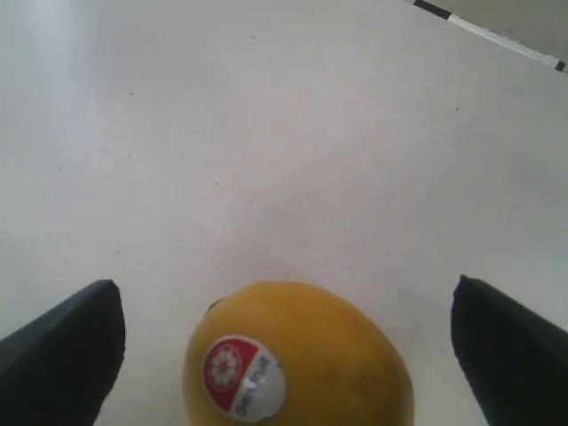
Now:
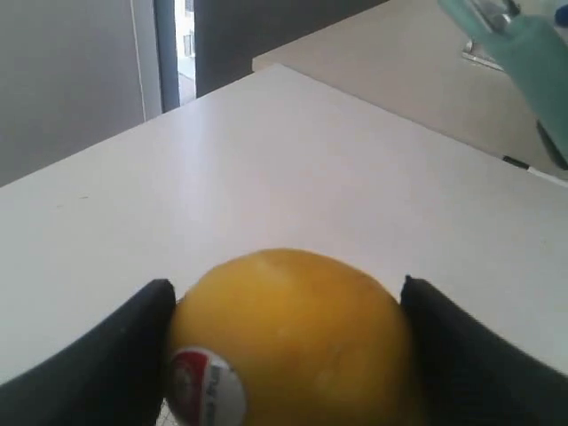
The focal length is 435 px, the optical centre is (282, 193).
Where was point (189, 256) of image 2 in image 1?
out of view
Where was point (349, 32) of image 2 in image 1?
out of view
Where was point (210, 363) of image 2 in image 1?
on the gripper
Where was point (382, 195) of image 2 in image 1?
[202, 37]
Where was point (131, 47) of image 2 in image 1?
out of view
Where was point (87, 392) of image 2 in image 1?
on the gripper
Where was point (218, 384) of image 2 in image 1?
on the gripper
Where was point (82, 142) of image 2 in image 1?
out of view
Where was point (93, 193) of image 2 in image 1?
out of view
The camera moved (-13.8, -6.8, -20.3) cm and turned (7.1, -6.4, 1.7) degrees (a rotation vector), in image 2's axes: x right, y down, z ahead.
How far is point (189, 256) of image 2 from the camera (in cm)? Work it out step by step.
Same point in image 1: out of view, so can't triangulate
Estimated depth ≈ 41.3 cm
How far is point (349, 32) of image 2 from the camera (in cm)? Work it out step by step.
Same point in image 1: out of view, so can't triangulate
Estimated depth ≈ 94.9 cm
